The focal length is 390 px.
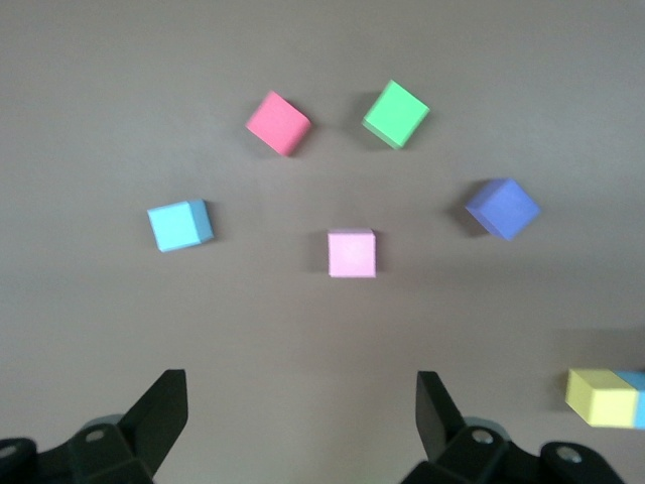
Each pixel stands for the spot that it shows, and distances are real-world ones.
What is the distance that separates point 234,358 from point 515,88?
1.953 feet

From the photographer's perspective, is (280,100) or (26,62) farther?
(26,62)

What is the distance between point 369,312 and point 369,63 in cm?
37.1

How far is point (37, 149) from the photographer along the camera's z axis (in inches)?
23.23

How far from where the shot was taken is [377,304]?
0.618m

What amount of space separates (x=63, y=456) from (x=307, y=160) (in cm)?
51.2

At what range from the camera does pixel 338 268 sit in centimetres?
54.8

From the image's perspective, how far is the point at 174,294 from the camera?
62.6 centimetres

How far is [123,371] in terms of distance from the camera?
0.652 metres

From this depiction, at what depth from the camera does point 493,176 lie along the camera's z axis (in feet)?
1.894

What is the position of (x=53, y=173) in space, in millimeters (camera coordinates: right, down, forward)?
(-419, -112, 596)

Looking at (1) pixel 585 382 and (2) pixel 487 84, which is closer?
(2) pixel 487 84

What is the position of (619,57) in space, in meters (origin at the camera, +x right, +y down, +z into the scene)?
(0.411, -0.263, 0.543)

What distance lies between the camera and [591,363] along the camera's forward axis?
62.4 cm

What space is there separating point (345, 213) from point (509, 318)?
309 millimetres

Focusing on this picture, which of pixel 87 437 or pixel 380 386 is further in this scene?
pixel 380 386

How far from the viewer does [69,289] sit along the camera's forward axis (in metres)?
0.629
